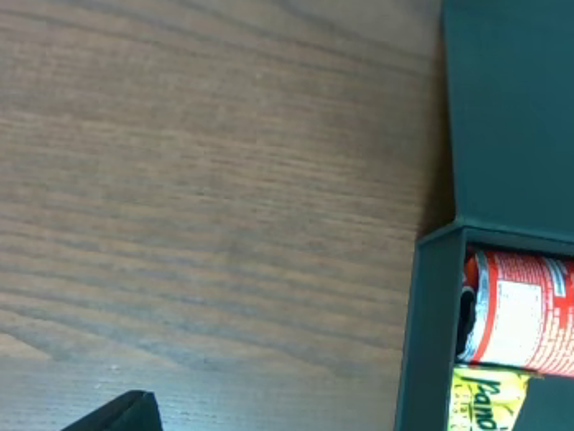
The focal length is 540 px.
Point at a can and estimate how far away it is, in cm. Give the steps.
Pixel: (561, 321)
Edge pixels: (551, 374), (566, 260)
Size in the image = √((566 - 551)² + (374 - 260)²) = 115 px
True size ≈ 6.1 cm
Depth = focal length × true size / size in the image = 540 × 6.1 / 115 = 28.6 cm
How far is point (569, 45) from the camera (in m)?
0.363
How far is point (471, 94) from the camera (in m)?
0.315
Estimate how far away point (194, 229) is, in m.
0.321
